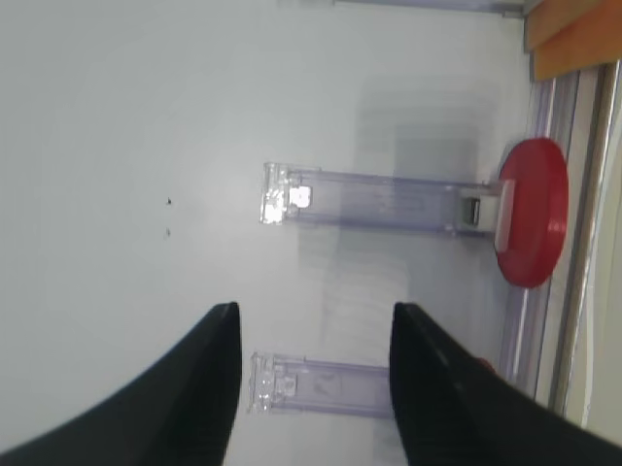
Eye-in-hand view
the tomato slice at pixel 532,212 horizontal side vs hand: Right
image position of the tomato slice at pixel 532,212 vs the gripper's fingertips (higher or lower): Higher
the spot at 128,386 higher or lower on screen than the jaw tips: Lower
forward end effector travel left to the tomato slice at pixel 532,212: 128 millimetres
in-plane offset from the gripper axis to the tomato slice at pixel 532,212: Right by 114 millimetres, then down by 21 millimetres
